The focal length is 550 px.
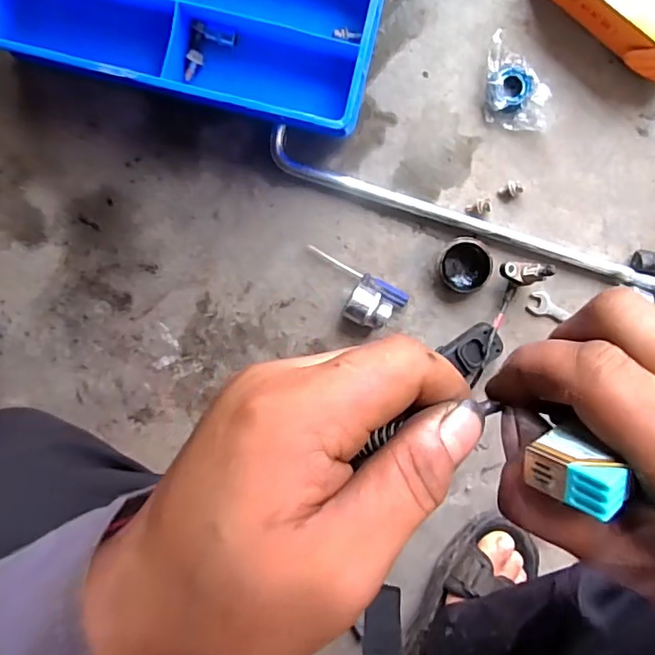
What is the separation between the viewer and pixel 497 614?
0.501m

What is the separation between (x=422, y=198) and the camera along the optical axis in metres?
0.555

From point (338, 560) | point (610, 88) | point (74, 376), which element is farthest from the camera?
point (74, 376)

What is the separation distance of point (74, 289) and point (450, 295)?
0.395m

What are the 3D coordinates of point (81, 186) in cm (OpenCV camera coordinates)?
(-24.3, -15.0, 58.9)

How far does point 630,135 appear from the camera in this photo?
1.687 ft

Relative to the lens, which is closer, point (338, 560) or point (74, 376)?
point (338, 560)

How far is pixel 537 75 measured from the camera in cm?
50.9

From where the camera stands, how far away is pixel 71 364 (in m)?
0.647

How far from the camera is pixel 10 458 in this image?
0.304 meters

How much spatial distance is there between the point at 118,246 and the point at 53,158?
107 mm

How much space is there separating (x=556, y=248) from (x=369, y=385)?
47.0 centimetres

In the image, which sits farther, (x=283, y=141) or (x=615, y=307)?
(x=283, y=141)

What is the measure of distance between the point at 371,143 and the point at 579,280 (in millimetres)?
269

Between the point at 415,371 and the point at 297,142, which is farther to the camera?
the point at 297,142

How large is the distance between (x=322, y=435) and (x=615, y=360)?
0.285 feet

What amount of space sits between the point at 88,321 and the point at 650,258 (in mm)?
600

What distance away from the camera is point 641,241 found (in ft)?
1.781

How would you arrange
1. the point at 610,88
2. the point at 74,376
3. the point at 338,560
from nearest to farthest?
1. the point at 338,560
2. the point at 610,88
3. the point at 74,376

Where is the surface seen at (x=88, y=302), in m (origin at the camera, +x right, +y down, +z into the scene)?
(-0.241, -0.033, 0.617)

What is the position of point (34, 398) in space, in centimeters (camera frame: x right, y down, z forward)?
(-31.0, 7.0, 66.4)

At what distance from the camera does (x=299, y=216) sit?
0.581 m

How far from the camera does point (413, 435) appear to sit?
0.170m
